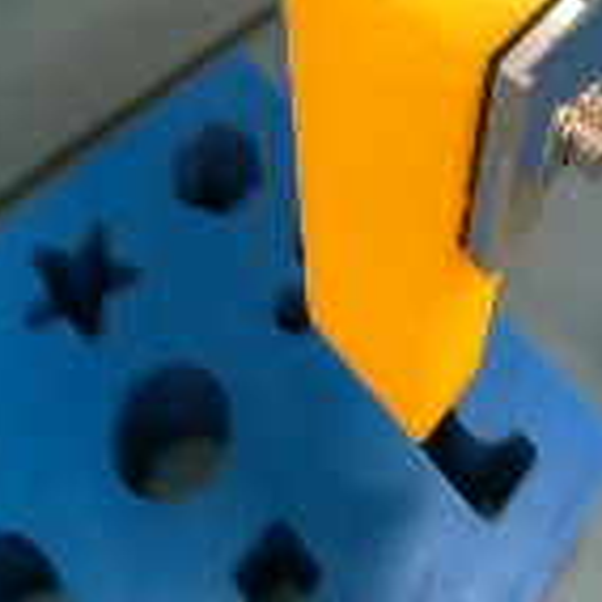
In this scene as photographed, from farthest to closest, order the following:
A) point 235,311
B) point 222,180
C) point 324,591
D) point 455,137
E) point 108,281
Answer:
point 222,180, point 108,281, point 235,311, point 324,591, point 455,137

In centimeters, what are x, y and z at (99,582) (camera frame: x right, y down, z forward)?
(-6.5, 6.9, 22.5)

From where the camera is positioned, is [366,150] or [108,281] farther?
[108,281]

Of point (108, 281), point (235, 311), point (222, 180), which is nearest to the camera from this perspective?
point (235, 311)

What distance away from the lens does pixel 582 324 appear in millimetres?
323

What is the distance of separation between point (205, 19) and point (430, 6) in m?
0.32

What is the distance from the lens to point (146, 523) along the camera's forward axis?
0.23 metres

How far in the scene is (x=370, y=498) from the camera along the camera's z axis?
23.4cm

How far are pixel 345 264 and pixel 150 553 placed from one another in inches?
4.39

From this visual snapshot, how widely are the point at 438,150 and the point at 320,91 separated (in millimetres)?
33

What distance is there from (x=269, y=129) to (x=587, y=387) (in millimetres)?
177

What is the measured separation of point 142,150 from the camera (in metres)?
0.31

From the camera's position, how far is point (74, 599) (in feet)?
0.73

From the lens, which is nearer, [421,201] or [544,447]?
[421,201]

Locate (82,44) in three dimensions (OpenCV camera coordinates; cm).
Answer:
(-11.8, -10.5, 36.9)

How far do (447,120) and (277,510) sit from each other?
146mm

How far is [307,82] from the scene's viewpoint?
14.4cm

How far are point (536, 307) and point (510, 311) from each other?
14mm

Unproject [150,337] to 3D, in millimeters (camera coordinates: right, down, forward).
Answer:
(-58, 10, 265)

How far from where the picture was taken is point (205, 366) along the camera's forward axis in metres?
0.26

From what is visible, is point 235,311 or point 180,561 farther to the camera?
point 235,311

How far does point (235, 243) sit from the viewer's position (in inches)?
11.17

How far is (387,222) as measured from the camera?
5.64 inches
